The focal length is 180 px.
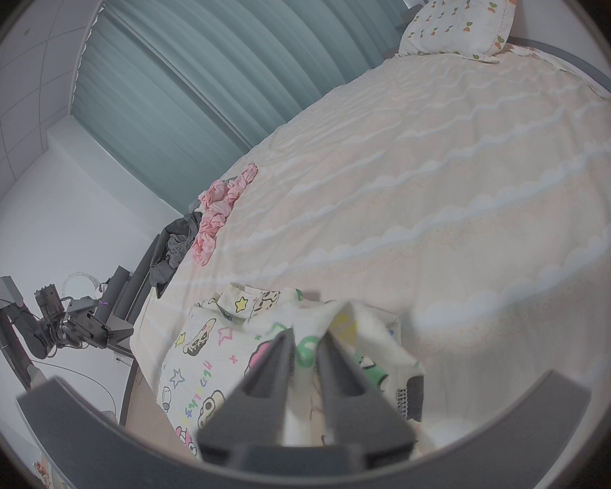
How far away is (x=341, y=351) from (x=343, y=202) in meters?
0.18

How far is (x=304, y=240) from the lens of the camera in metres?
0.23

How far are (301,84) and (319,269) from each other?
1445mm

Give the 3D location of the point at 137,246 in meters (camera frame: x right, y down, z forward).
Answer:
(-2.249, 0.046, 1.822)

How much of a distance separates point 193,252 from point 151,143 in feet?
6.38

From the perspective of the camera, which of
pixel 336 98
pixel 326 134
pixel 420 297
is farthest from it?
pixel 336 98

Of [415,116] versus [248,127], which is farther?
[248,127]

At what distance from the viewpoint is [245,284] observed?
0.26m

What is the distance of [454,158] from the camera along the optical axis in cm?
14.9

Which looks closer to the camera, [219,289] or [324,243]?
[324,243]

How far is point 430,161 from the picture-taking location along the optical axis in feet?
0.55

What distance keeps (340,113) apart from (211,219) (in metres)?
0.52

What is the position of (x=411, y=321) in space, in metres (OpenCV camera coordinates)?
(0.075, 0.055, 0.111)

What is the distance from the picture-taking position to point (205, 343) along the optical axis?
0.455ft

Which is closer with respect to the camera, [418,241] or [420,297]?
[420,297]

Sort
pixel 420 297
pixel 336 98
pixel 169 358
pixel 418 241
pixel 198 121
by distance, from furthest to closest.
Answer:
pixel 198 121 > pixel 336 98 > pixel 169 358 > pixel 418 241 > pixel 420 297

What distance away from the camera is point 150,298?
0.68 metres

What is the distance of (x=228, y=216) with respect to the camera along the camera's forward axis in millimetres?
535

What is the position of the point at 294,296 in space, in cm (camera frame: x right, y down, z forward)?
(-1.0, 4.5, 15.2)

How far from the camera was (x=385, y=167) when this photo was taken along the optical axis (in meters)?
0.21

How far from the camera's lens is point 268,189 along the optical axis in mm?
418

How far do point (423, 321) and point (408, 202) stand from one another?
11.4 cm

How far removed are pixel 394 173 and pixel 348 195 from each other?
6.4cm
